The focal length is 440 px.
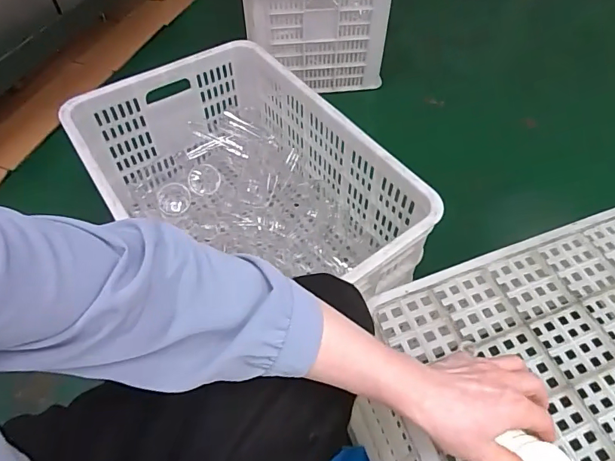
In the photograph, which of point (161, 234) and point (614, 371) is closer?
point (161, 234)

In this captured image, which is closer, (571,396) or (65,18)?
(571,396)

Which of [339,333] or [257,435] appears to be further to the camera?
[257,435]

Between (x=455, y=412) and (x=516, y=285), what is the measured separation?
0.793ft

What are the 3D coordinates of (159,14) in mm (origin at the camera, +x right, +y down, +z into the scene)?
(-523, -767, 1473)

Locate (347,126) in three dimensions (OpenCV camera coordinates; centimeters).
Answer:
(7.3, -19.1, 77.2)

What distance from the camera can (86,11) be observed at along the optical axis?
3.915 feet

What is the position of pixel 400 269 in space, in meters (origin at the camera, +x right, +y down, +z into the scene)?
(0.157, 0.061, 0.740)

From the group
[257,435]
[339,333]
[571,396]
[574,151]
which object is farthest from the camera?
[574,151]

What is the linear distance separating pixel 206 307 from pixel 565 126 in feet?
6.737

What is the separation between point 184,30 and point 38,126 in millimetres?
571

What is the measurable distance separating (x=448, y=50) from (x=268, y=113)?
1.169 meters

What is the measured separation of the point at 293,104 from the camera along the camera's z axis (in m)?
0.894

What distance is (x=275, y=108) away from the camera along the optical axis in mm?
959

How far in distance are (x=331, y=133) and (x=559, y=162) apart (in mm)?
1589

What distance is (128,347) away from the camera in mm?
349

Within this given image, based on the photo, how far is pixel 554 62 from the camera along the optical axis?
182.3 cm

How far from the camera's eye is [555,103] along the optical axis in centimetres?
187.7

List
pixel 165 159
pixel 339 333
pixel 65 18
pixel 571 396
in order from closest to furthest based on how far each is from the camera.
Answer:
pixel 339 333 < pixel 571 396 < pixel 165 159 < pixel 65 18

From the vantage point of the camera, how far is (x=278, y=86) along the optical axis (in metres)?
0.905

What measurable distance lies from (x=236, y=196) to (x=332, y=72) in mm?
500

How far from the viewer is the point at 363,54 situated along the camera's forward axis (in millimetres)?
1185

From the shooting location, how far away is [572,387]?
486 millimetres
